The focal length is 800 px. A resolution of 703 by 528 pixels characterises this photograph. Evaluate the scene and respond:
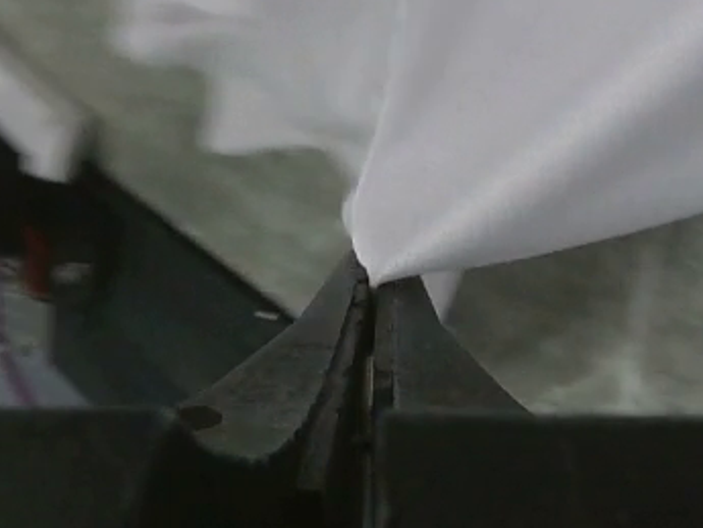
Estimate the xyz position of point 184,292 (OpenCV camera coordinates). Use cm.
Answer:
(-7.5, 1.2, 37.4)

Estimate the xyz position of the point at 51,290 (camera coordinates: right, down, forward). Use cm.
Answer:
(-16.1, 1.3, 44.7)

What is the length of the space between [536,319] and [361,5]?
0.118 m

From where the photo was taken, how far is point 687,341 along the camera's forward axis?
0.216 m

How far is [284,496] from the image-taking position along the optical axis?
48 millimetres

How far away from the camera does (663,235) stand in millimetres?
213

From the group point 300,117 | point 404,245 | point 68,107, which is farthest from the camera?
point 68,107

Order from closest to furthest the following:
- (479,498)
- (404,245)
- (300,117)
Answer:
(479,498)
(404,245)
(300,117)

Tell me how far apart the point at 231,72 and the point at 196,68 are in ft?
0.097

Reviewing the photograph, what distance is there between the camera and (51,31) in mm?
412

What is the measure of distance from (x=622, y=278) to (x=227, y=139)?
16.6cm

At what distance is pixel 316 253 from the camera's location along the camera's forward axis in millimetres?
311

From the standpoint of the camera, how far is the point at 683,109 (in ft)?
0.564

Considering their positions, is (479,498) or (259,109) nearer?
(479,498)

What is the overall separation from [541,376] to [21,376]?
37.3 cm

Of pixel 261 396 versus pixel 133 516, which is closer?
pixel 133 516

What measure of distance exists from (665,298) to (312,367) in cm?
15.4

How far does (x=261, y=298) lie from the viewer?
0.339m

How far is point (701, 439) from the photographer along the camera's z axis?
3.3 cm

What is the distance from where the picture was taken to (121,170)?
394 millimetres

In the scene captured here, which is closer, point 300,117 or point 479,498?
point 479,498

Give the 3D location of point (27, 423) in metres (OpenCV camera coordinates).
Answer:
(-0.014, 0.007, 0.036)

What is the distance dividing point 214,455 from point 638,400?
20.9cm
